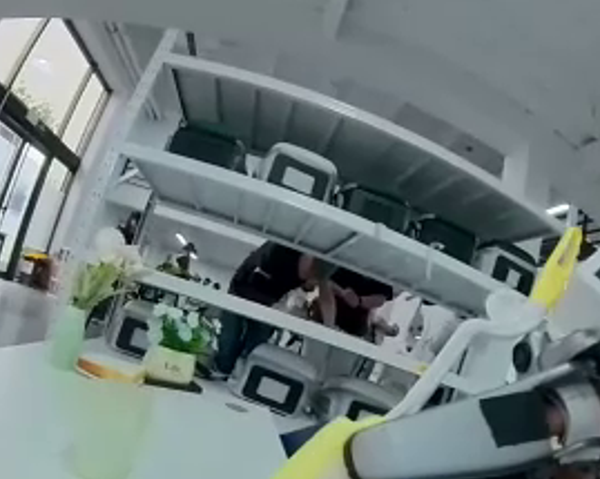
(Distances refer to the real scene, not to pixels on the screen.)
A straight line from point (23, 457) to point (525, 165) would be 2.68 m long.
A straight line from point (549, 223) to point (335, 38) would be 1.60 m long.
A straight line from point (349, 174) to point (496, 232) would be 0.86 m long.
Looking through the camera, point (23, 457) is about 0.22 m away.
